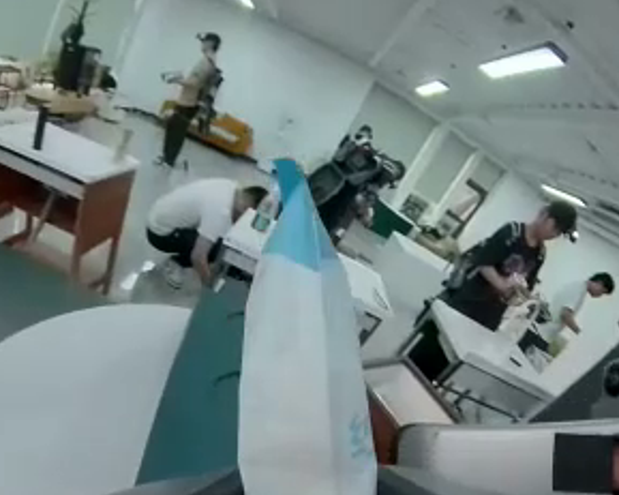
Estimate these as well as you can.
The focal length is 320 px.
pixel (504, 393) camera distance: 1.405 m
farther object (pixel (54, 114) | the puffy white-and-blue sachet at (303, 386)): pixel (54, 114)
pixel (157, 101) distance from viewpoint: 5.840 m
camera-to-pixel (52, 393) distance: 0.235 m
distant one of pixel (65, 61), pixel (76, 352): pixel (65, 61)
